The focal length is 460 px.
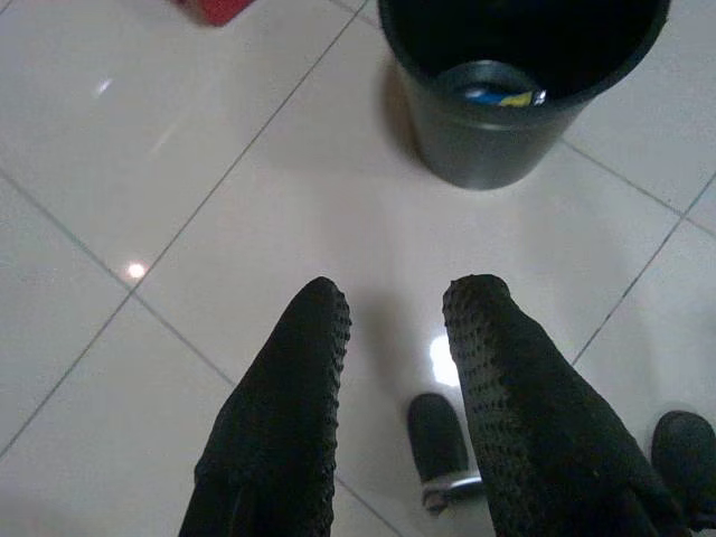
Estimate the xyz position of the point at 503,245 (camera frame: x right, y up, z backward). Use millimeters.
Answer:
(187, 31, -591)

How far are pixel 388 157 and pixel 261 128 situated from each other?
7.60 inches

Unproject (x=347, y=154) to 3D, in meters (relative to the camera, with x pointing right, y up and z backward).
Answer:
(-0.019, 0.161, -0.637)

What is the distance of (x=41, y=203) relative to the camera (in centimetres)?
67.8

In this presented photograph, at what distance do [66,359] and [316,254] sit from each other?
38.3 centimetres

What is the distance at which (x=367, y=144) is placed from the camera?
2.083 feet

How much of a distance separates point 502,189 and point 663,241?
0.21 m

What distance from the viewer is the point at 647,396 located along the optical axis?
54.7cm

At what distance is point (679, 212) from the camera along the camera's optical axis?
57.6 centimetres

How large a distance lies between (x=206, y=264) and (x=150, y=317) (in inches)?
4.18

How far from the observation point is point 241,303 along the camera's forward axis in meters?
0.62

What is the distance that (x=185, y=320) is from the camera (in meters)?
0.62

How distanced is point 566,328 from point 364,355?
10.16 inches

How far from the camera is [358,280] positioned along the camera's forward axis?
60.7 cm

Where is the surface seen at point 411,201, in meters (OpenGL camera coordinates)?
(0.068, 0.091, -0.614)

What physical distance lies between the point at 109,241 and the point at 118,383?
203 millimetres

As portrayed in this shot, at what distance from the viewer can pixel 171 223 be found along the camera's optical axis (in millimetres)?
650

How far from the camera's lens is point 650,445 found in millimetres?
539
